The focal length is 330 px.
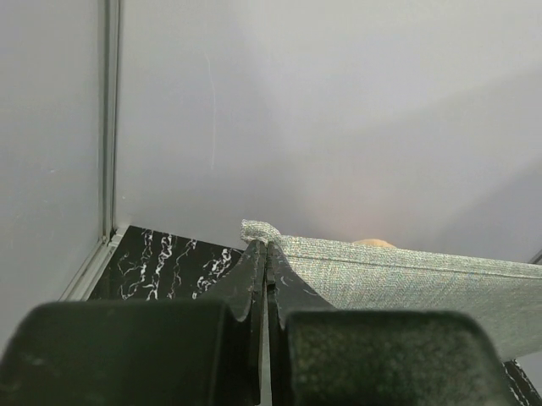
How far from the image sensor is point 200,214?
868 millimetres

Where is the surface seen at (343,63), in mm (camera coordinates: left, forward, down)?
(-141, 653, -285)

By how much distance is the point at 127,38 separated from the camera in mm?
626

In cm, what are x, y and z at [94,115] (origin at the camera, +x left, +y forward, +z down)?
(35.3, 65.0, -18.0)

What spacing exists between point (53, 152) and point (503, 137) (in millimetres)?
910

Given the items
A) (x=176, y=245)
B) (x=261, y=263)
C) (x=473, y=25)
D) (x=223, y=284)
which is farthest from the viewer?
(x=176, y=245)

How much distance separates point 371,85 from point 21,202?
0.65m

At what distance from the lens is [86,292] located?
0.69 meters

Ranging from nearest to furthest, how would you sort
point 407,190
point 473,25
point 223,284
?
point 223,284 < point 473,25 < point 407,190

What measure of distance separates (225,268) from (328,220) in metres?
0.30

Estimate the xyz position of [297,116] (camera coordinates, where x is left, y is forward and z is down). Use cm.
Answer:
(-5.5, 71.4, -19.5)

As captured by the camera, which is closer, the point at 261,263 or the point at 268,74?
the point at 261,263

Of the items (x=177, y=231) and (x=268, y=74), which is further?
(x=177, y=231)

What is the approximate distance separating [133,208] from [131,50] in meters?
0.39

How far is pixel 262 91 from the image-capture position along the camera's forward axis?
68.4 centimetres

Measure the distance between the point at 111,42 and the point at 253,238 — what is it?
0.64 meters

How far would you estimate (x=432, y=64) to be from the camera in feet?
2.15

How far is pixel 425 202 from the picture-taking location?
84.4cm

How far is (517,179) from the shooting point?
0.80 m

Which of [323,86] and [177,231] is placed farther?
[177,231]

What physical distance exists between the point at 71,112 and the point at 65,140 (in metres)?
0.05

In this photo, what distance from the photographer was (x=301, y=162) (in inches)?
30.63

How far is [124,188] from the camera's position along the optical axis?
0.82 metres
